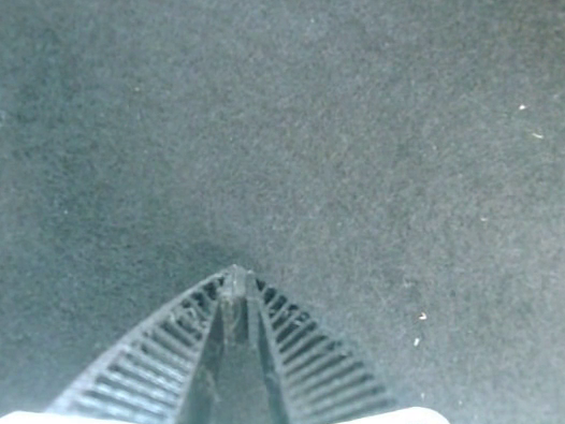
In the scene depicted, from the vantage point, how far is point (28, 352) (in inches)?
6.26

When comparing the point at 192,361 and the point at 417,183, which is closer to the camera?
the point at 192,361

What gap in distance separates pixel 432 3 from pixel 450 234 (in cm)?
7.9

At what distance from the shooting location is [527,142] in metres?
0.16

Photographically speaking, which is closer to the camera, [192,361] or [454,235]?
[192,361]

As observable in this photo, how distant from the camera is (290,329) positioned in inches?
4.18

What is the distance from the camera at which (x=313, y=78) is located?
165 mm

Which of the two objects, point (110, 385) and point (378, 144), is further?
point (378, 144)

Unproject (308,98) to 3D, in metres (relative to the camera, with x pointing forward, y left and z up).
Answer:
(0.164, -0.009, 0.039)

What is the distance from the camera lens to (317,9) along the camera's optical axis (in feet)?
0.55

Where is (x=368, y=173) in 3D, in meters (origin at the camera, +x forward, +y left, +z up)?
(0.162, -0.029, 0.013)

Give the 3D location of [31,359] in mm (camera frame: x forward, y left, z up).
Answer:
(159, 82, -48)

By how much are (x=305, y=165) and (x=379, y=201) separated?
2.7 cm

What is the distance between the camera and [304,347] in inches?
3.95

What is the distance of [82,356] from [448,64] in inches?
6.10

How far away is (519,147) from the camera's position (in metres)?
0.16

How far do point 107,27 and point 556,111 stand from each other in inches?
6.12

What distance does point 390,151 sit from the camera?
0.533 feet

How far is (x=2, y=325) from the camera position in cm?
16.1

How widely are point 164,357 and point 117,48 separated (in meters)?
0.12

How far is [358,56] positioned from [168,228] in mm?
87
